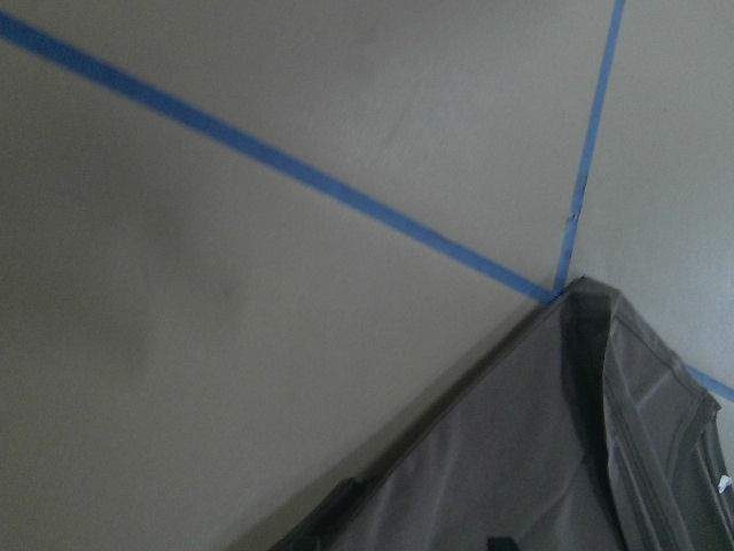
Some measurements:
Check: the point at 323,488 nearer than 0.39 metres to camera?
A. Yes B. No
A
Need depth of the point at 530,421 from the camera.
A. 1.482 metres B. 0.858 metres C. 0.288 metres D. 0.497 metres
C
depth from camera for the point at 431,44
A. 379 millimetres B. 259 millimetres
B
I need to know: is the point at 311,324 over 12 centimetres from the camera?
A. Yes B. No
A
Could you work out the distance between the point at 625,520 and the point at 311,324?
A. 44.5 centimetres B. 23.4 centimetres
B
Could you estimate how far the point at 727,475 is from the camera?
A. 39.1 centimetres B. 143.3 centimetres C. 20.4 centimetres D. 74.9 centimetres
A
